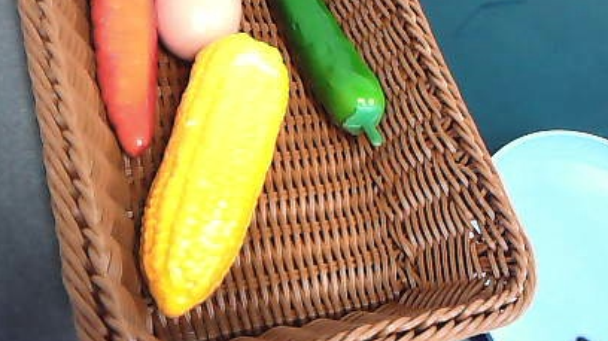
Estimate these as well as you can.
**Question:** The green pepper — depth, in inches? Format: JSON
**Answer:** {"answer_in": 14.0}

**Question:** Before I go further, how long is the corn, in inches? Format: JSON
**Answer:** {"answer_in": 5.2}

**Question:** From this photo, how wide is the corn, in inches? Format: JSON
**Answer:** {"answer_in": 1.7}

